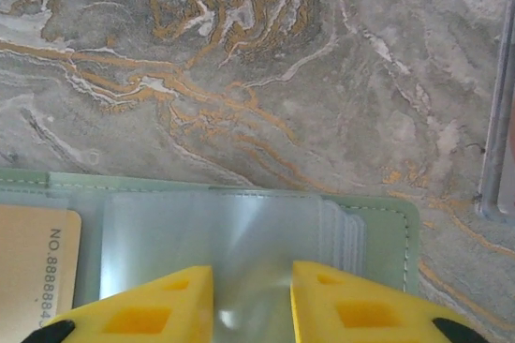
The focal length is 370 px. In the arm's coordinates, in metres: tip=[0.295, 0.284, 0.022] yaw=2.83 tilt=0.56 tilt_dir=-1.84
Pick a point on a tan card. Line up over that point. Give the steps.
Tan card: at (11, 254)
Spot straight below the gripper: (253, 279)
Offset right in the image: about -0.068 m
Offset up in the image: about 0.006 m
Image right, in the arm's axes = (cos(yaw), sin(yaw)) = (cos(2.83), sin(2.83)) = (-0.952, 0.307)
Image up, in the arm's axes = (-sin(yaw), cos(yaw)) = (-0.307, -0.952)
Move = offset right * image right + offset up * image up = -0.068 * (-0.952, 0.307) + 0.006 * (-0.307, -0.952) = (0.063, -0.027) m
New position = tip + move = (0.295, 0.284) + (0.063, -0.027) = (0.358, 0.257) m
Distance to move = sqrt(0.063^2 + (-0.027)^2) = 0.069 m
Lined up before the move (within 0.02 m)? 0.069 >= 0.02, so no
